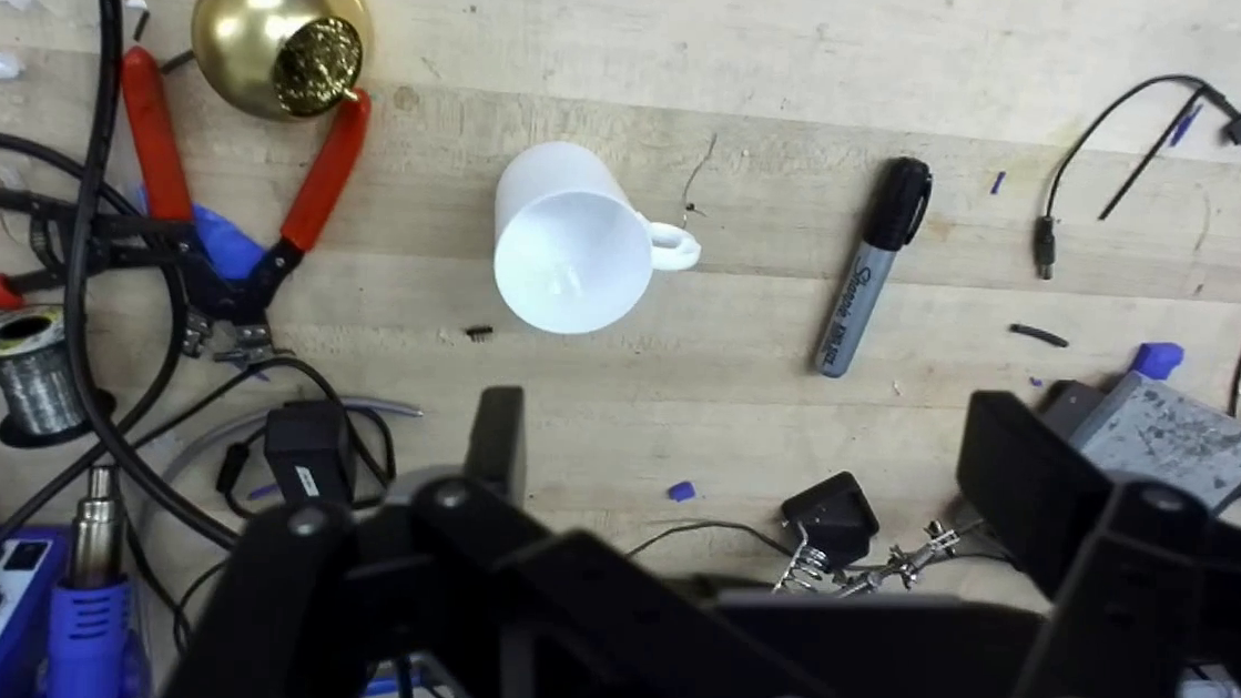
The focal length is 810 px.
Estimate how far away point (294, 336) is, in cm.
46.1
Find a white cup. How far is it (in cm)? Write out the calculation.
Location: (567, 255)
Edge pixels: (516, 316), (621, 190)
Size in the image = sqrt((621 - 516)^2 + (316 - 190)^2) = 164 px
Real size: about 7.6 cm
Depth = focal length * real size / size in the image = 810 * 7.6 / 164 = 37.5 cm
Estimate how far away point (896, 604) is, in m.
0.097
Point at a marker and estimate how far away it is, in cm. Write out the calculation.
Location: (866, 270)
Edge pixels: (834, 377), (917, 160)
Size in the image = sqrt((917 - 834)^2 + (377 - 160)^2) = 232 px
Real size: about 13.7 cm
Depth = focal length * real size / size in the image = 810 * 13.7 / 232 = 47.8 cm
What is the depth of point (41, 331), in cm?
40.2
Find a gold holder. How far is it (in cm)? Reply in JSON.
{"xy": [262, 33], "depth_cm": 31.6}
